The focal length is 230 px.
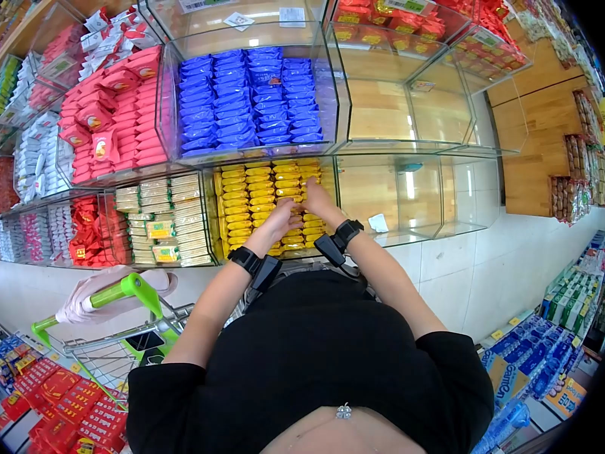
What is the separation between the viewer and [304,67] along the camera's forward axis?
43.0cm

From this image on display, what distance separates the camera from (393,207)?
2.525 feet

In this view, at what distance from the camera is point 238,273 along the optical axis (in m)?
0.406

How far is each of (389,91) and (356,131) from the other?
0.572 feet

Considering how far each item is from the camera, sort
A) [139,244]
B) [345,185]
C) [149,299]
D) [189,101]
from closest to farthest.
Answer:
[149,299], [189,101], [139,244], [345,185]

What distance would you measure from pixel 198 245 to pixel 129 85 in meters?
0.399

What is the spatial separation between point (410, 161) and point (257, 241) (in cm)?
57.3

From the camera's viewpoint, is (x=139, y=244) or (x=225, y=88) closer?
(x=225, y=88)

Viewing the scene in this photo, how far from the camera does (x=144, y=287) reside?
1.039ft

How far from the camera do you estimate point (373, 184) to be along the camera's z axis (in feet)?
2.460

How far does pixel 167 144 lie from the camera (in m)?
0.330

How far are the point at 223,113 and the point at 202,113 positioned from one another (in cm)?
4.1

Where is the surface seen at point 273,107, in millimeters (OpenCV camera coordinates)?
(-58, -249, 440)

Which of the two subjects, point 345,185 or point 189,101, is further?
point 345,185

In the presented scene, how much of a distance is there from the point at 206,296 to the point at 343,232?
276mm

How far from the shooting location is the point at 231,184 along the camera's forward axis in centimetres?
55.1

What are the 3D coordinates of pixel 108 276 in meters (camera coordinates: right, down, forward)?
(-0.475, 0.132, 0.419)

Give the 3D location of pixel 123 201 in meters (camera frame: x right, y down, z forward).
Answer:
(-0.473, -0.063, 0.481)

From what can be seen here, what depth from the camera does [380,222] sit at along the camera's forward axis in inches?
29.89

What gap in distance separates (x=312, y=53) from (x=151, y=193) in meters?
0.515

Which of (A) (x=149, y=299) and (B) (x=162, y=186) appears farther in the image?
(B) (x=162, y=186)

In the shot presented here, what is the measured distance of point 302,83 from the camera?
43.9 cm

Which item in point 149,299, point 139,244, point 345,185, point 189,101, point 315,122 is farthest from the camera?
point 345,185
